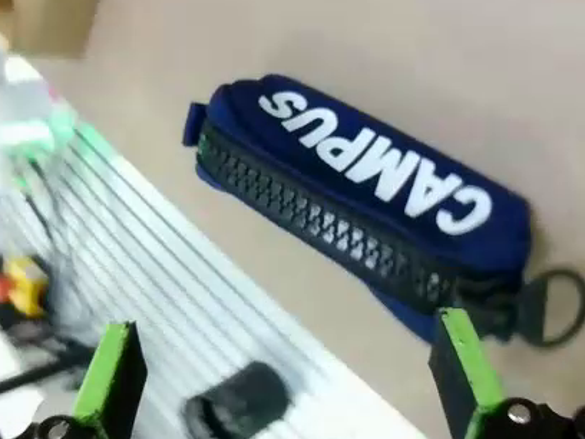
the point at 131,96 vs the pouch seen at 363,201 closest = The pouch seen at 363,201
depth to the point at 525,111 = 266 mm
depth to the point at 449,128 = 293 mm
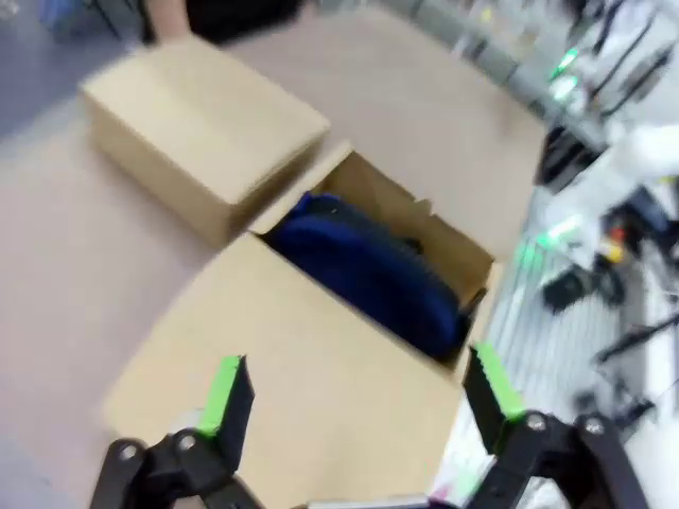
the open tan cardboard box seen at 318,391 vs the pouch seen at 361,269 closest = The open tan cardboard box
depth to the point at 377,337 = 320 mm
depth to the point at 194,258 = 389 mm
